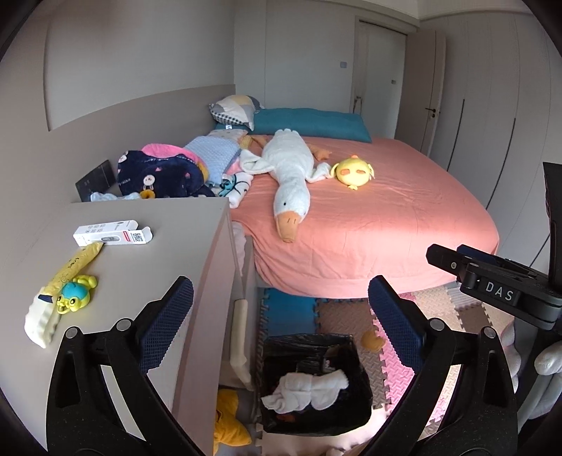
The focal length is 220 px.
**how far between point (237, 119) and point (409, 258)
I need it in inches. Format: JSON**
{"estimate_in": 62.1}

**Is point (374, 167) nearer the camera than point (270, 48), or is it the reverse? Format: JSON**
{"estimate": "point (374, 167)"}

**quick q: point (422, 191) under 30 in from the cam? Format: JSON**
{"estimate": false}

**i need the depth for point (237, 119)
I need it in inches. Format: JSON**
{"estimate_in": 63.5}

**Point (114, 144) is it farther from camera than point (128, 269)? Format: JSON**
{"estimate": true}

